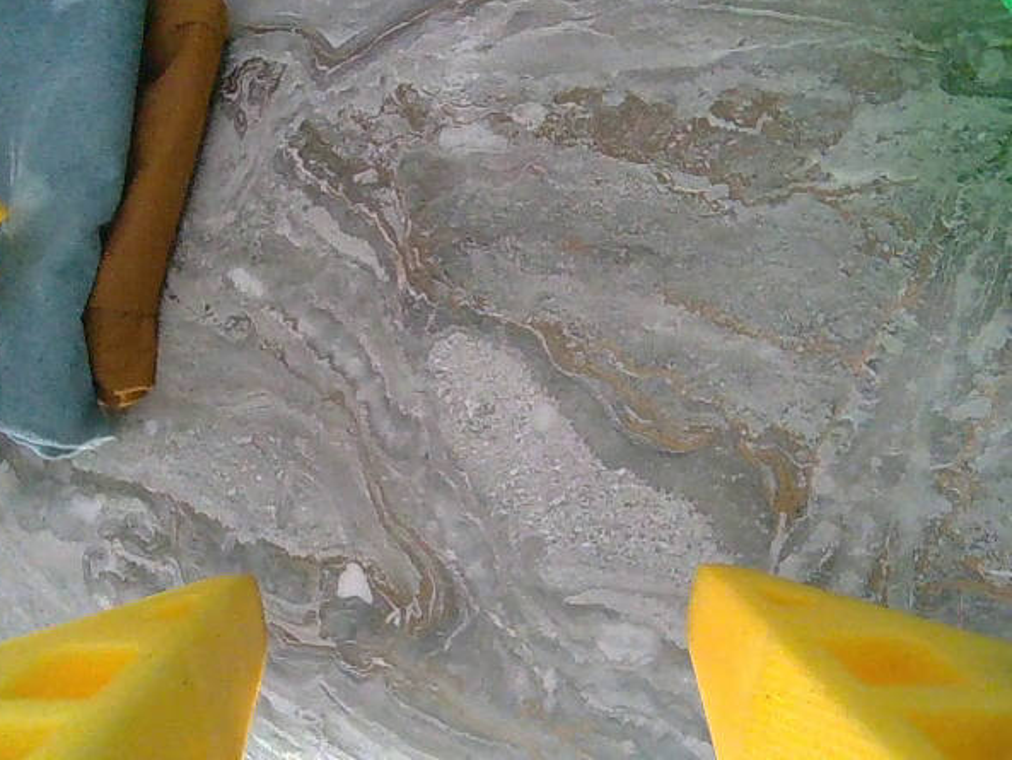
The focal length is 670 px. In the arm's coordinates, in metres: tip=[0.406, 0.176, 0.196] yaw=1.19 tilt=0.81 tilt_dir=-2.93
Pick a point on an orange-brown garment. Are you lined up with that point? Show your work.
Orange-brown garment: pixel (186, 21)
Spot straight below the gripper: (720, 526)
Gap right in the picture: about -0.266 m
Gap up in the picture: about 0.291 m
Picture right, in the arm's axes = (cos(yaw), sin(yaw)) = (cos(1.19), sin(1.19)) = (0.372, 0.928)
Picture up, in the arm's axes = (-sin(yaw), cos(yaw)) = (-0.928, 0.372)
Move = gap right * picture right + gap up * picture up = -0.266 * (0.372, 0.928) + 0.291 * (-0.928, 0.372) = (-0.369, -0.139) m
Goal = tip + move = (0.406, 0.176) + (-0.369, -0.139) = (0.037, 0.037) m
Length of the move = sqrt((-0.369)^2 + (-0.139)^2) = 0.394 m
Lined up (within 0.02 m)? 0.394 >= 0.02, so no
